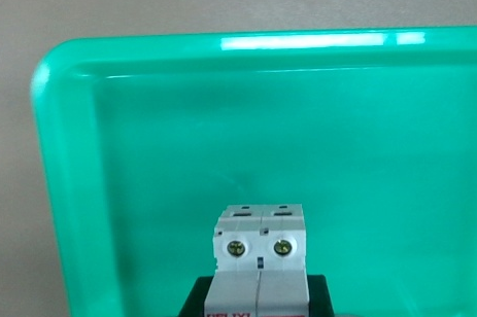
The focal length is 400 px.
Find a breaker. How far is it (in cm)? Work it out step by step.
Location: (258, 298)
Edges: (206, 300), (308, 300)
Apparent size = 308 - 206 = 102 px
True size ≈ 3.5 cm
Depth = focal length * true size / apparent size = 400 * 3.5 / 102 = 13.7 cm
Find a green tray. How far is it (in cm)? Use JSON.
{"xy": [409, 137], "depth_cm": 28.5}
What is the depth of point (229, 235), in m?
0.151
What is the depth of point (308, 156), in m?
0.286
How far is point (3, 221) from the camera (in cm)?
29.1
